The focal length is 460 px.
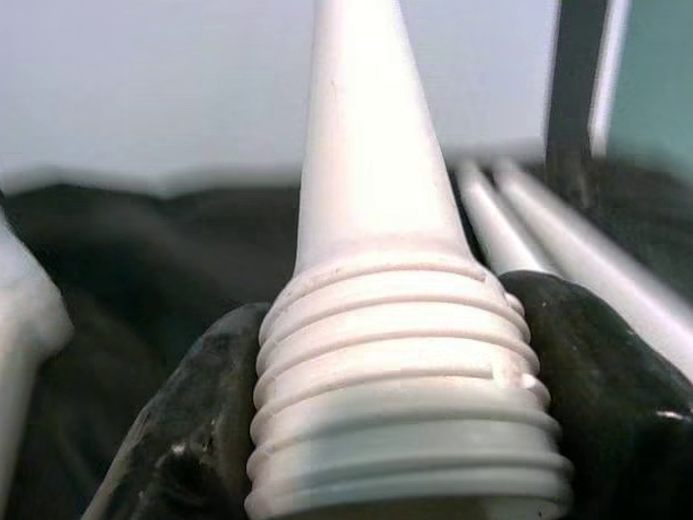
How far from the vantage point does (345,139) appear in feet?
0.305

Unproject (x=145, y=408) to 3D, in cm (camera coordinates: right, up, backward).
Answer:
(-2.8, -2.0, -6.3)

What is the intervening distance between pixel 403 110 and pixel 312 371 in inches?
2.53

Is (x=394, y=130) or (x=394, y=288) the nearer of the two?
(x=394, y=288)

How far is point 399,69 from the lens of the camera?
111 mm

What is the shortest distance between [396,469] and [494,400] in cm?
1.5

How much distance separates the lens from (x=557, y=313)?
0.230 ft

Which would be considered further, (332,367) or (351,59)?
(351,59)

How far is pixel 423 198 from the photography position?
0.083m

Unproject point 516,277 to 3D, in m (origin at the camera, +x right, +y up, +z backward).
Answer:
(0.030, -0.003, -0.080)

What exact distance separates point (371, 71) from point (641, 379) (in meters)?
0.085

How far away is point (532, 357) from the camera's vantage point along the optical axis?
64 mm

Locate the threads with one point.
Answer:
(396, 420)

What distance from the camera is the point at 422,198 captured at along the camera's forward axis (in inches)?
3.27

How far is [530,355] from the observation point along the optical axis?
0.064 m

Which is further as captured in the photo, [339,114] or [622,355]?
[339,114]

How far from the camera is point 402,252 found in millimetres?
67

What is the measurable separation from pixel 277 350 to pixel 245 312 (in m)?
0.014
